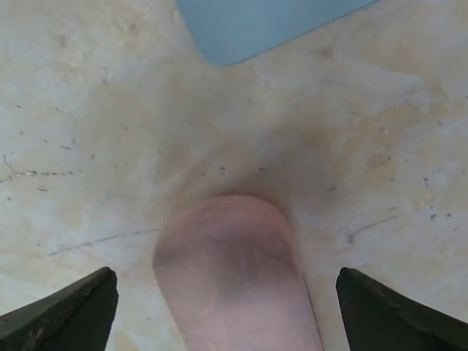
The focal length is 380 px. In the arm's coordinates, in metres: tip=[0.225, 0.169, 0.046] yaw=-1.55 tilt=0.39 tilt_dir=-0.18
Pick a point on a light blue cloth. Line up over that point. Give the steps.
Light blue cloth: at (235, 21)
Spot straight below the gripper: (229, 271)
Error right in the picture ≈ 0.004 m
Error up in the picture ≈ 0.088 m
Picture right, in the arm's axes = (cos(yaw), sin(yaw)) = (cos(-1.55), sin(-1.55)) = (0.021, -1.000)
Picture up, in the arm's axes = (-sin(yaw), cos(yaw)) = (1.000, 0.021)
Move = error right * picture right + error up * picture up = 0.004 * (0.021, -1.000) + 0.088 * (1.000, 0.021) = (0.088, -0.002) m
Goal = tip + move = (0.225, 0.169) + (0.088, -0.002) = (0.313, 0.167) m
Distance to move = sqrt(0.088^2 + (-0.002)^2) = 0.088 m
Lined up before the move (within 0.02 m)? 0.088 >= 0.02, so no
